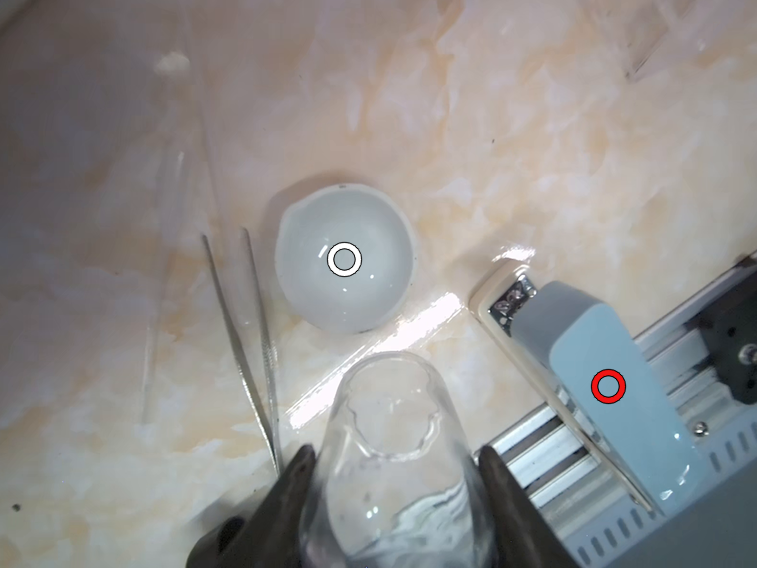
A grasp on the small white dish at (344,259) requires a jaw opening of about seven centimetres.
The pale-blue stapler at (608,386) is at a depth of thirteen centimetres.
